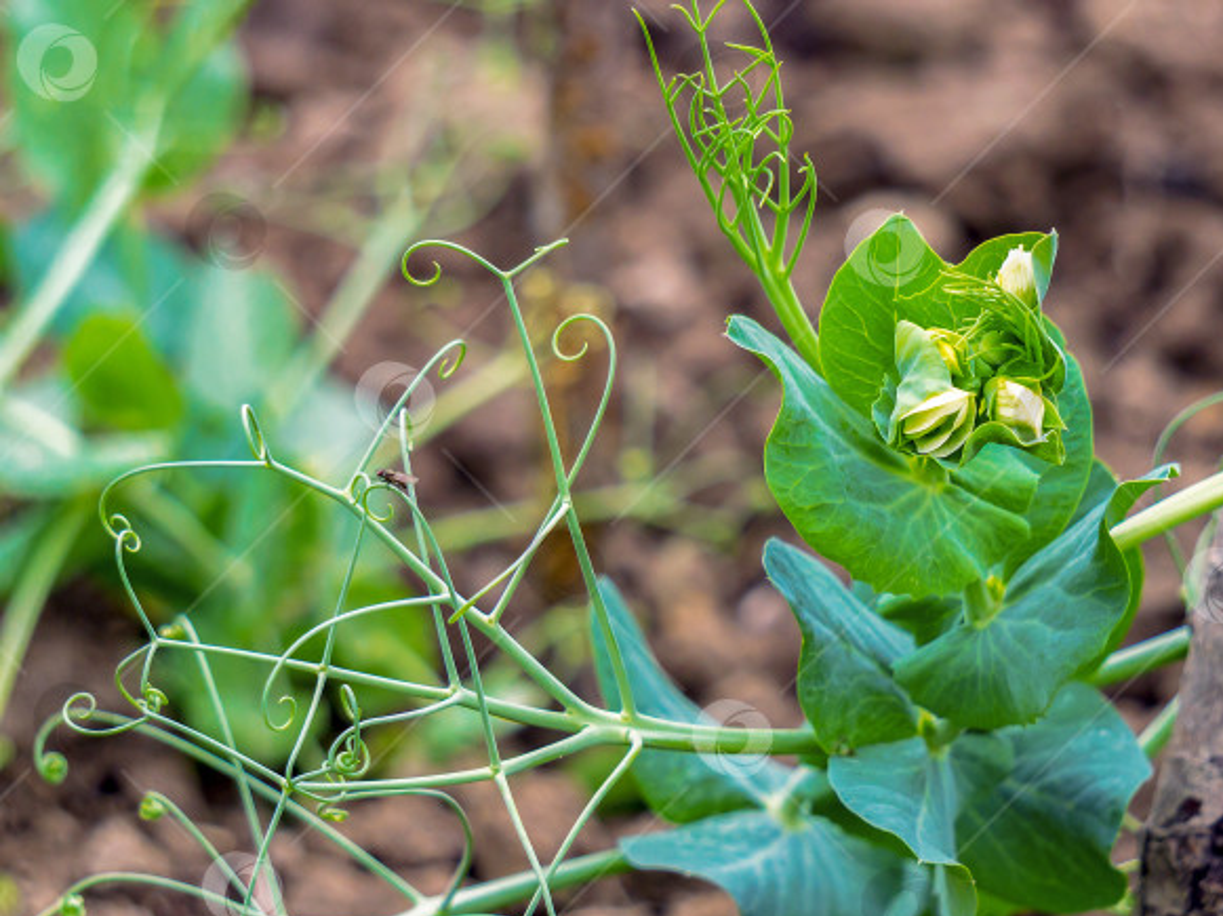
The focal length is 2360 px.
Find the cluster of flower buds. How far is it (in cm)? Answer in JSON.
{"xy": [979, 377], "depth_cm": 34.5}
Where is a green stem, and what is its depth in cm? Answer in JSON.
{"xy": [480, 904], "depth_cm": 39.5}
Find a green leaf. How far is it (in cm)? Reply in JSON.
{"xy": [870, 489], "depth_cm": 35.6}
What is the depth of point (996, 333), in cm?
34.5
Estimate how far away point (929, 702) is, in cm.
36.7
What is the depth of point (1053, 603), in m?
0.366
